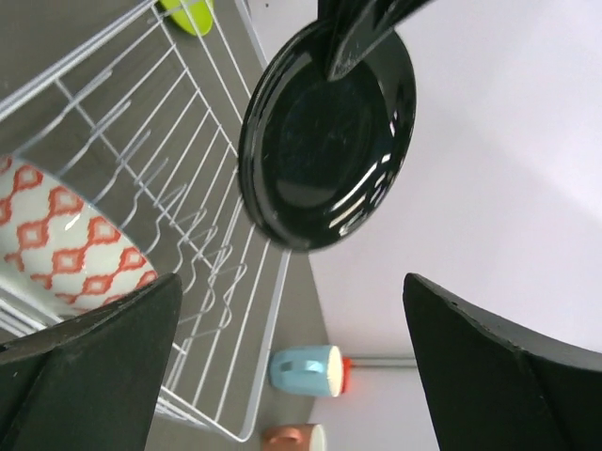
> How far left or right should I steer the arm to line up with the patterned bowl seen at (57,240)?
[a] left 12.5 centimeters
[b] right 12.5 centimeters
[a]
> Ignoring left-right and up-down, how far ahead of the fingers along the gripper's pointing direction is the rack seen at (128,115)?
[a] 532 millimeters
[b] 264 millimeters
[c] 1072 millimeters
[b]
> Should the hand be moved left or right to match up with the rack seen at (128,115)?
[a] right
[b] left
[b]
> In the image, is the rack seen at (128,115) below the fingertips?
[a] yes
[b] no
[b]
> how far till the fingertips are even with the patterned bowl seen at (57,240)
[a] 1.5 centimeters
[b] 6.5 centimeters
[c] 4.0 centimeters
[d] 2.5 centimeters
[c]
